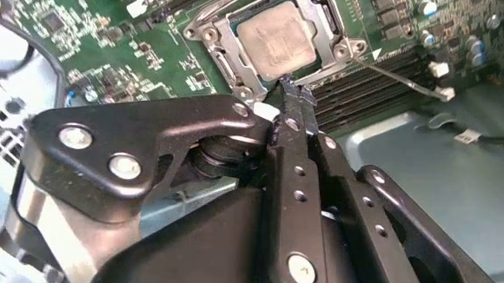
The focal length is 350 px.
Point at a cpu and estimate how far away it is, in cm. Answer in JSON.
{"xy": [281, 41], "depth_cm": 21.4}
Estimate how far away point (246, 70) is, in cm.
22.5
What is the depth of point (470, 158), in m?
0.202
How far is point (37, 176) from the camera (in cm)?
6.5
